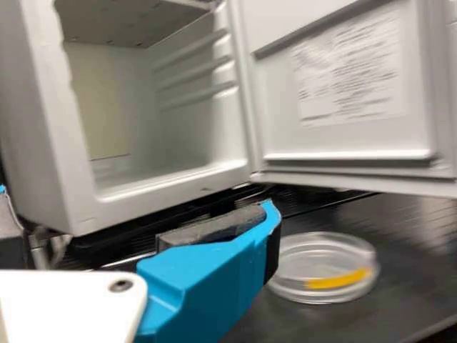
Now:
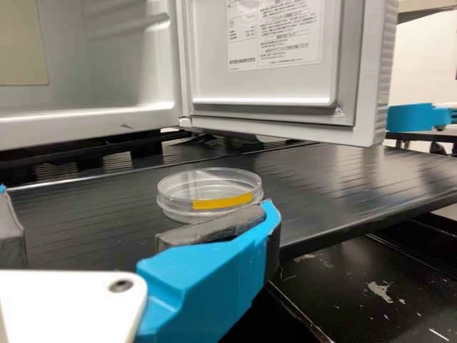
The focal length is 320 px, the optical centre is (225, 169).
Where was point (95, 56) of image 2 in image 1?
[166, 124]
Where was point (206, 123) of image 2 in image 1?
[280, 178]
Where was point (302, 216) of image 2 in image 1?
[424, 287]
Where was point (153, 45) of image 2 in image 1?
[222, 110]
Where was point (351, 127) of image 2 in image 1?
[454, 179]
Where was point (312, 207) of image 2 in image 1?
[431, 275]
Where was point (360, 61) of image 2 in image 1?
[455, 111]
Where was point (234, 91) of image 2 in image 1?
[309, 147]
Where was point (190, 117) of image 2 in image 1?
[261, 172]
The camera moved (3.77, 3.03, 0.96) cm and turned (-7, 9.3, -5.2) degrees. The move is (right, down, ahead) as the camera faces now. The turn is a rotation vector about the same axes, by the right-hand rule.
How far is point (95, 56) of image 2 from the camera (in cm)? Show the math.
Same point in image 1: (166, 124)
Lens distortion: small
With the camera's turn undone = (166, 124) rotated by (7, -9.3, 5.2) degrees = (114, 72)
Parallax in x = 114 - 95 = 19 px
Pixels from centre = 114 - 225 = -111 px
Depth = (focal length * move right - pixels from centre * move ahead) / parallax = (320 * 3.77 - (-111) * 0.96) / 19 = (1206.4 - (-106.56)) / 19 = 1312.96 / 19 = 69.1 cm
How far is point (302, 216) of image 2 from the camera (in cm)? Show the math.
Same point in image 1: (424, 287)
Lens distortion: small
With the camera's turn undone = (424, 287) rotated by (7, -9.3, 5.2) degrees = (344, 250)
Parallax in x = 344 - 302 = 42 px
Pixels from centre = 344 - 225 = 119 px
Depth = (focal length * move right - pixels from centre * move ahead) / parallax = (320 * 3.77 - 119 * 0.96) / 42 = (1206.4 - 114.24) / 42 = 1092.16 / 42 = 26.0 cm
